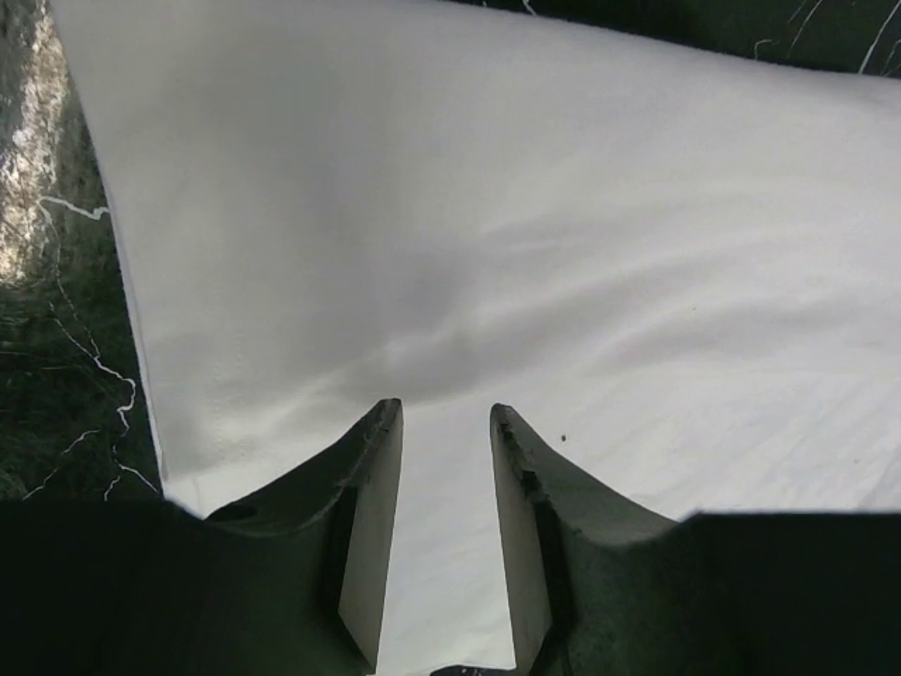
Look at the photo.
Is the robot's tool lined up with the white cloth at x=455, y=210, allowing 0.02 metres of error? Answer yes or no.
No.
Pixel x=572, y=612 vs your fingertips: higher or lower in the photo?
Lower.
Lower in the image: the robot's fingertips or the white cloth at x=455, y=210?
The robot's fingertips.
